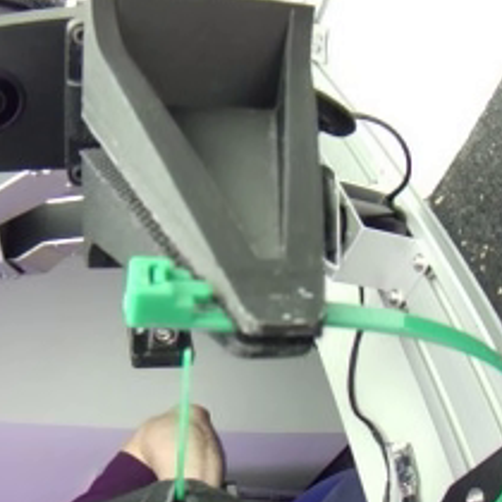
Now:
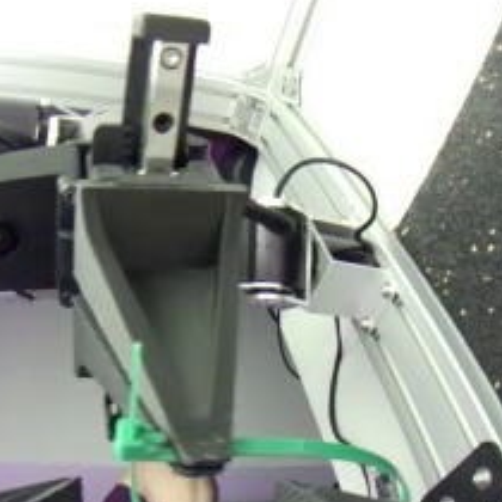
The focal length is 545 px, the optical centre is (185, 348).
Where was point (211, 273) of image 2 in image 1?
moved
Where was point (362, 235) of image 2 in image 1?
[393, 201]
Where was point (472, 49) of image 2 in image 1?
out of view
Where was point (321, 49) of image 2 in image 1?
[349, 5]
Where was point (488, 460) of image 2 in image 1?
out of view
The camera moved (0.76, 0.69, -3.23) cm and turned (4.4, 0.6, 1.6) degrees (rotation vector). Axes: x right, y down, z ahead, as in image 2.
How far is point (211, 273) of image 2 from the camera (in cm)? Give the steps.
In image 1: it moved, so can't triangulate
Depth by eye ≈ 16.4 cm
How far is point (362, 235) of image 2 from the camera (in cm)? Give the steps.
In image 1: (393, 201)
Lens distortion: too large to triangulate
Depth by eye ≈ 46.1 cm
